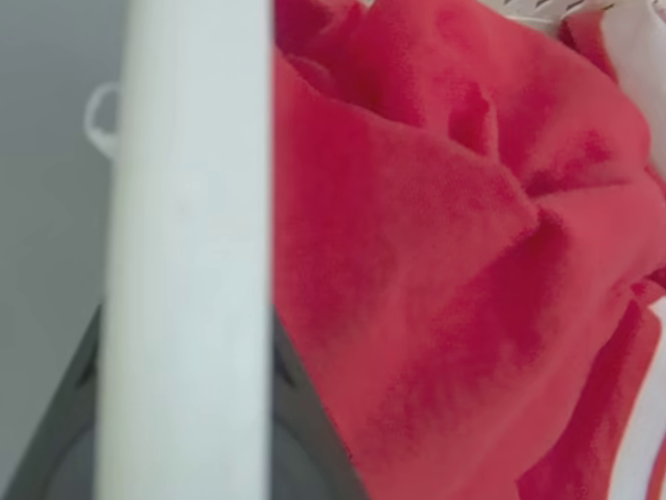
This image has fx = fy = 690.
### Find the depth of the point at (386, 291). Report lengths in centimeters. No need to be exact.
10 centimeters.

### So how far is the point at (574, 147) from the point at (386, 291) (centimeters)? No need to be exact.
5 centimeters.

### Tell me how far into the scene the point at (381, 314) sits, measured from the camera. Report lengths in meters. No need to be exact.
0.10 meters.

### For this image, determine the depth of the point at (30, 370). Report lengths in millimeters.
172 millimeters.

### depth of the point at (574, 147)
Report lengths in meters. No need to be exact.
0.13 meters.

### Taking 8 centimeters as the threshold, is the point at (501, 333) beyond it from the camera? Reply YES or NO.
YES.

